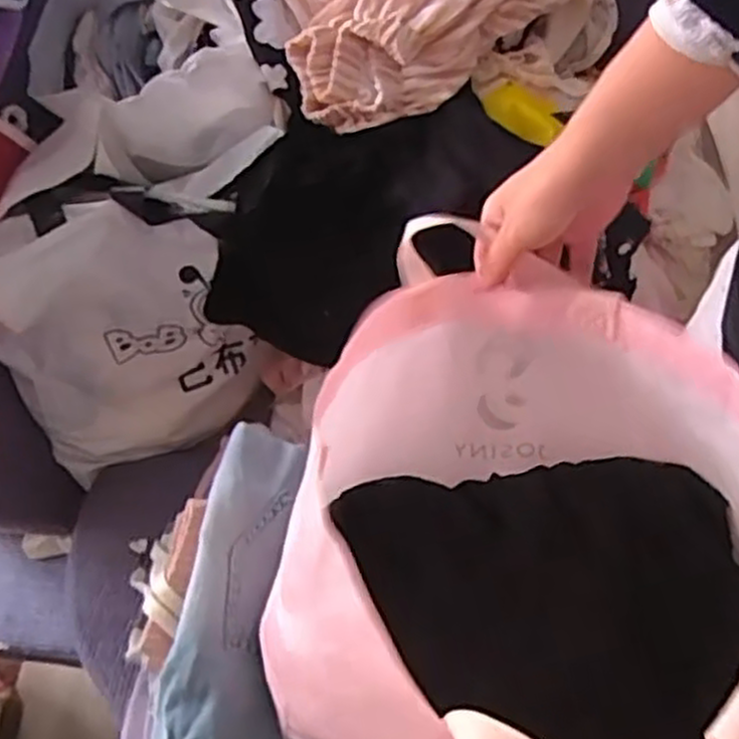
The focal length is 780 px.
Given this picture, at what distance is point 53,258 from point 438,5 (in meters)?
0.41

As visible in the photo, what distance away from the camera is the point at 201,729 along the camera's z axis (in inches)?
20.95

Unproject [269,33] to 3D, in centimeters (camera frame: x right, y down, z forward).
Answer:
(-9.4, -32.3, 71.1)

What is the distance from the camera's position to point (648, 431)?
532mm

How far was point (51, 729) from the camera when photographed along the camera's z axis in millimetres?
1206

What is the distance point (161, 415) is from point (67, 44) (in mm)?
402

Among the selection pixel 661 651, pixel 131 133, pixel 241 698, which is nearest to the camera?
pixel 661 651

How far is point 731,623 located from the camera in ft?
1.60

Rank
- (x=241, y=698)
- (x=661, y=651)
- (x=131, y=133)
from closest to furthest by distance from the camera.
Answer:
(x=661, y=651) → (x=241, y=698) → (x=131, y=133)

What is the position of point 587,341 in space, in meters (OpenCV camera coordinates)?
(0.143, -0.022, 0.512)

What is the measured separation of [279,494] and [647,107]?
0.37m

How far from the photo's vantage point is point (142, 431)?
0.78 metres

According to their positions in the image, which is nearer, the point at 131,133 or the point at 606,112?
the point at 606,112

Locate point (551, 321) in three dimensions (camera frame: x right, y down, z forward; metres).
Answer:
(0.120, -0.035, 0.511)

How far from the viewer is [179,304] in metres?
0.73

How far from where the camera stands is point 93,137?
72.0cm

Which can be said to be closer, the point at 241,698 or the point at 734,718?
the point at 734,718

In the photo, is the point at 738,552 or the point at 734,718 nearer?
the point at 734,718

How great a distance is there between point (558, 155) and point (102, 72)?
533 millimetres

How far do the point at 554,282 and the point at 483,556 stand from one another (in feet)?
0.60

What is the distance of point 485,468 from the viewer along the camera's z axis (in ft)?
1.99

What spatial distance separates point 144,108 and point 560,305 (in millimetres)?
425

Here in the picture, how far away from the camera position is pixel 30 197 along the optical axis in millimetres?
689
